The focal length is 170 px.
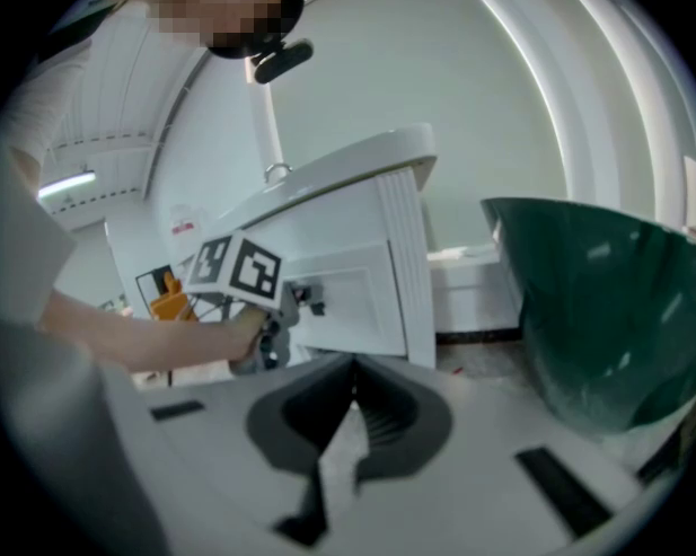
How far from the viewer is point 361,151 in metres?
0.19

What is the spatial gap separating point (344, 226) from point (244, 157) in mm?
1083

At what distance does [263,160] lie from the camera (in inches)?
31.30

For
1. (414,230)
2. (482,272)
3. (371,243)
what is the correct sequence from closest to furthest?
(414,230)
(371,243)
(482,272)

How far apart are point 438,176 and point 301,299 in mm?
805

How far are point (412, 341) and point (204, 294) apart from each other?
0.31 metres

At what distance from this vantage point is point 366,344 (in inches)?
12.30

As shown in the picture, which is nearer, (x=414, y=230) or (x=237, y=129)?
(x=414, y=230)

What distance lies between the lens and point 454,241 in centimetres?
74.0

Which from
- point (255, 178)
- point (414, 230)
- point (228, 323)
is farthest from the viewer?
point (255, 178)

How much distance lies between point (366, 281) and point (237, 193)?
3.873 feet

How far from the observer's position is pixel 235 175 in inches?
35.68

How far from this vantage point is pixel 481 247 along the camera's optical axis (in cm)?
67.3

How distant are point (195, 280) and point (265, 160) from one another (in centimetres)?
100.0

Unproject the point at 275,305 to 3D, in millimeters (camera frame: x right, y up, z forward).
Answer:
(-74, -28, 168)

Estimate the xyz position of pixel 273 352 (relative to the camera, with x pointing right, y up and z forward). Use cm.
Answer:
(-8.7, -8.7, 18.3)

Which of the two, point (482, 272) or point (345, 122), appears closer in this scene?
point (482, 272)

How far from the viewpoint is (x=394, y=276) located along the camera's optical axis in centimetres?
24.8

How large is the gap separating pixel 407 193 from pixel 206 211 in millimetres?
1720

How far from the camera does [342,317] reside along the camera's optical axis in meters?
0.31

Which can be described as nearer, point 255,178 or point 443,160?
point 443,160

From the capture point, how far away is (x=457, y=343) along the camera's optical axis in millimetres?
726

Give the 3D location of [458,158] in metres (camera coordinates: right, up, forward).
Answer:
(0.494, 0.536, 0.578)
